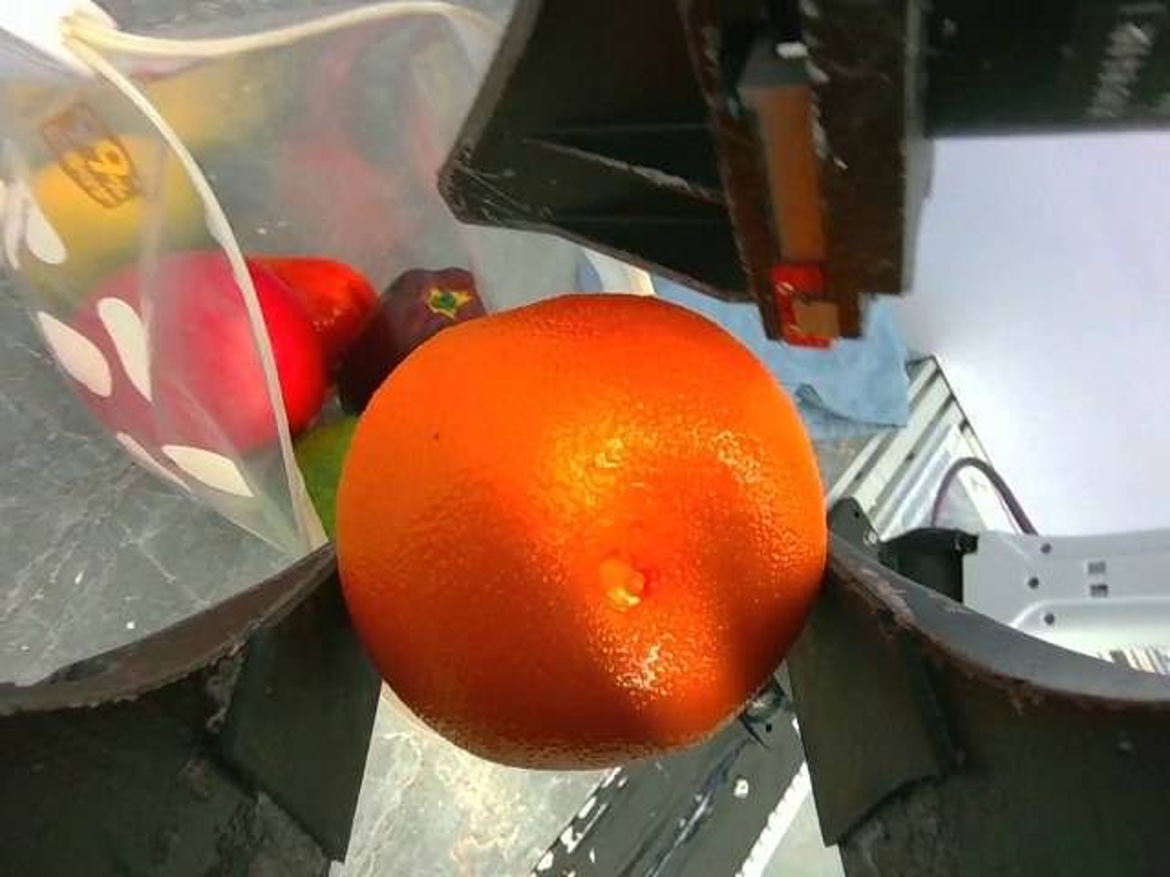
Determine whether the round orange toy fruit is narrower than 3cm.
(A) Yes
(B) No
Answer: B
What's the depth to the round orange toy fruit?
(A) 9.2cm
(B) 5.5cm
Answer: A
